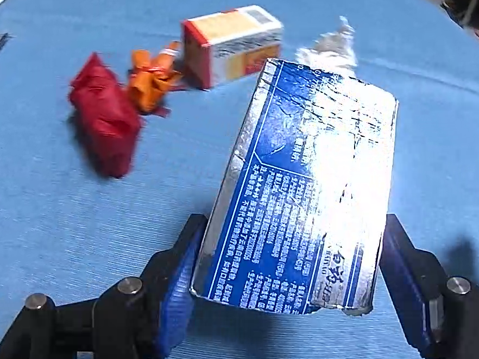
If this photo were cropped to just its left half, would most of the orange wrapper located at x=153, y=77 survive the crop? Answer: yes
If only the right half of the picture were kept, would the orange wrapper be cropped out? Answer: yes
